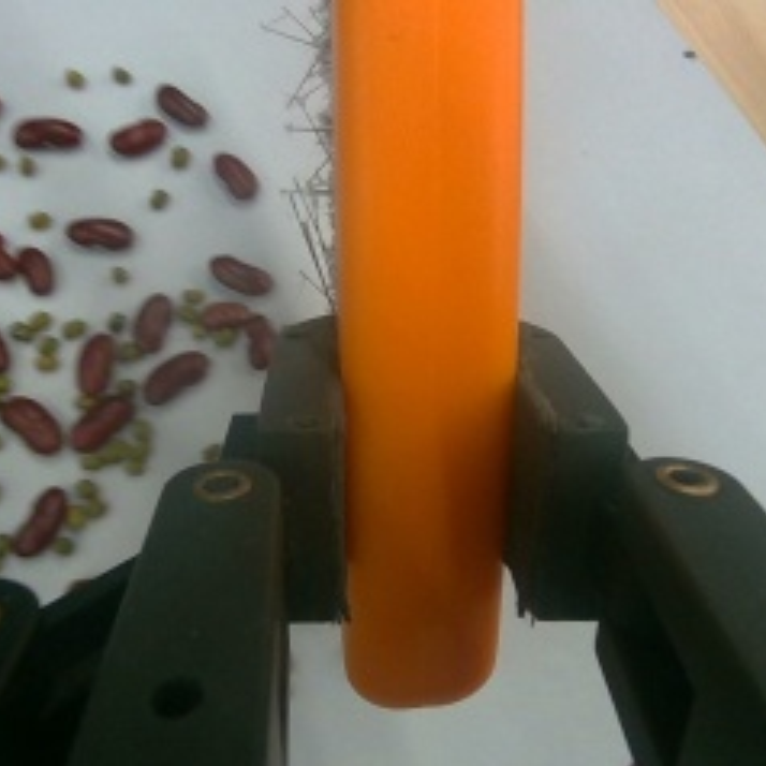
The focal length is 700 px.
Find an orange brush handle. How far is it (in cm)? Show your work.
Pixel: (429, 56)
Endpoints: (342, 354), (513, 354)
Span in the image = 513 − 342 = 171 px
Real span ≈ 1.8 cm
Distance from the camera = focal length × real span / span in the image = 700 × 1.8 / 171 = 7.4 cm
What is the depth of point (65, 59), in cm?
20.1
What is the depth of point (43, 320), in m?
0.17
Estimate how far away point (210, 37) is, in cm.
21.8
